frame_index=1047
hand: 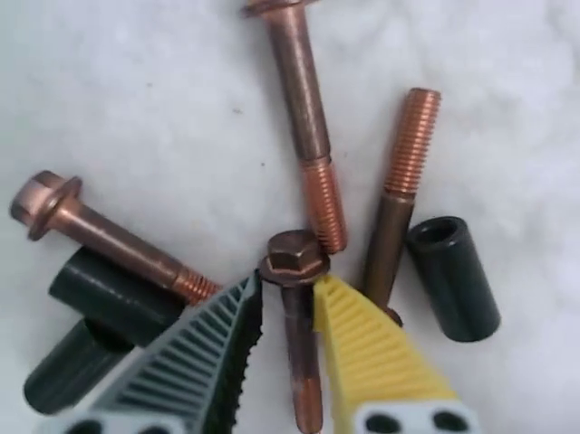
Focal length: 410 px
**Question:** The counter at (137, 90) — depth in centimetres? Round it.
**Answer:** 13 cm

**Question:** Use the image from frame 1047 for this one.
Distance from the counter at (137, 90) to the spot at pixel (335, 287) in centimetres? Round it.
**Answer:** 8 cm

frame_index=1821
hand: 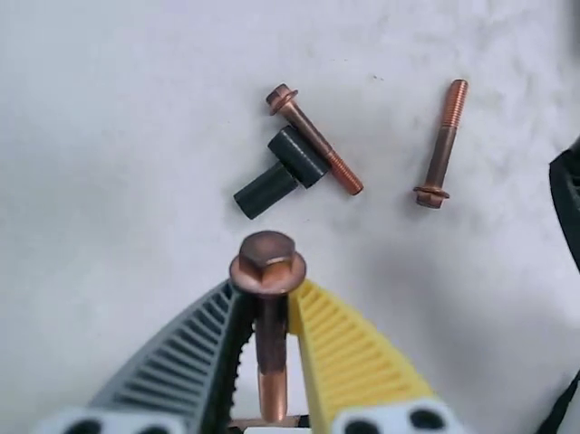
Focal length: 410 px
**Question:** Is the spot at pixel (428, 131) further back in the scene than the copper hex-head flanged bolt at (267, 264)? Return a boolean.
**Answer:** True

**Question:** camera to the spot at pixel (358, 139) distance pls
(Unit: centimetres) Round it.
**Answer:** 25 cm

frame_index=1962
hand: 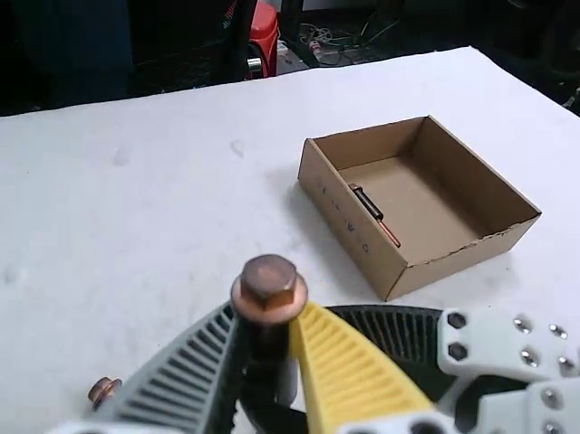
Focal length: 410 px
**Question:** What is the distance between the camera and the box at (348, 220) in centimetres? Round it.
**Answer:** 40 cm

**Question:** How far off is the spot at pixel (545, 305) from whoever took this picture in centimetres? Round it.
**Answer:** 40 cm

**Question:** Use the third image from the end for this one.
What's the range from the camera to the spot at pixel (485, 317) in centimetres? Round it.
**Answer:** 14 cm

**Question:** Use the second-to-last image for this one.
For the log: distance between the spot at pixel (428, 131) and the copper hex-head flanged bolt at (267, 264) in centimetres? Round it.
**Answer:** 17 cm

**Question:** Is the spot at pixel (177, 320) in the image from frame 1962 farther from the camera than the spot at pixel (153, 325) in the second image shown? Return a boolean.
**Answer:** True

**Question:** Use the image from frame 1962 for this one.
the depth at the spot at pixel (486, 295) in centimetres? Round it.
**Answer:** 40 cm

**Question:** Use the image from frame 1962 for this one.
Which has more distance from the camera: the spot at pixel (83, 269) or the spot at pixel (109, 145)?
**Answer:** The spot at pixel (109, 145)

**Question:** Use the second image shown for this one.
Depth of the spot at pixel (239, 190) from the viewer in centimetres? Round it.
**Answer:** 26 cm

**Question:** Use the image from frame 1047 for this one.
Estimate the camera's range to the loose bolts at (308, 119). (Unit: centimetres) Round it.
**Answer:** 12 cm

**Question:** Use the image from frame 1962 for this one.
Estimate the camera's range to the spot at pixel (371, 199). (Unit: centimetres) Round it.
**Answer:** 49 cm

